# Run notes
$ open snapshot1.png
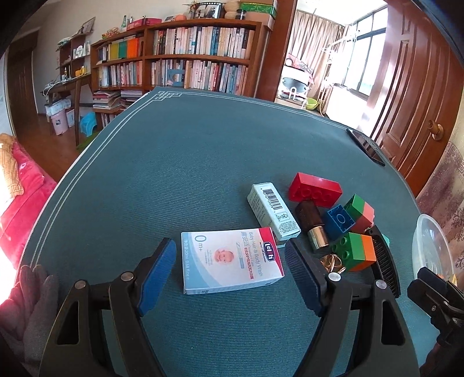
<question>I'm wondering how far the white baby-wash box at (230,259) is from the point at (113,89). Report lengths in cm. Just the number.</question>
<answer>175.0</answer>
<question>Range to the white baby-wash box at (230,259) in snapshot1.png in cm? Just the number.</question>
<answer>12.3</answer>
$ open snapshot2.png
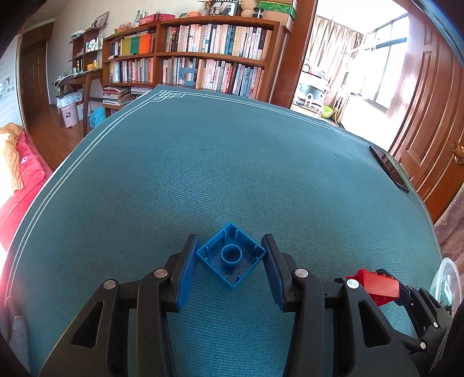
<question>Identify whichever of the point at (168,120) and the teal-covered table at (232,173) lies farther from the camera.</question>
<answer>point at (168,120)</answer>
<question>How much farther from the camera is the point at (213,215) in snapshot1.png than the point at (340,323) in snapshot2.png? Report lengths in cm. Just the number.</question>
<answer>12.6</answer>
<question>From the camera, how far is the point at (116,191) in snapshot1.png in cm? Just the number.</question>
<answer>17.6</answer>
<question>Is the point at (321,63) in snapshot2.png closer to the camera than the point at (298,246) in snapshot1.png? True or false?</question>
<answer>False.</answer>
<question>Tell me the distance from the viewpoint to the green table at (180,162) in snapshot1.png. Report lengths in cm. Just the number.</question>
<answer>22.3</answer>
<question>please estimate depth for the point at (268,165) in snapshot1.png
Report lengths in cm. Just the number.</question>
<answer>24.6</answer>
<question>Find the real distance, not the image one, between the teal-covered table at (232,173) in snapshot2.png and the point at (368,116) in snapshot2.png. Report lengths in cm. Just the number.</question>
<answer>341.7</answer>
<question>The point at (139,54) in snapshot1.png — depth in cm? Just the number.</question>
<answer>92.1</answer>
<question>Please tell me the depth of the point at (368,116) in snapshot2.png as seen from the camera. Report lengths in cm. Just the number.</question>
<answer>219.1</answer>
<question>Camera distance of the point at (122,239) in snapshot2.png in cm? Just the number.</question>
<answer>12.4</answer>
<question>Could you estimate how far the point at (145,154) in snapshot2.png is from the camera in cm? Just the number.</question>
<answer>19.9</answer>
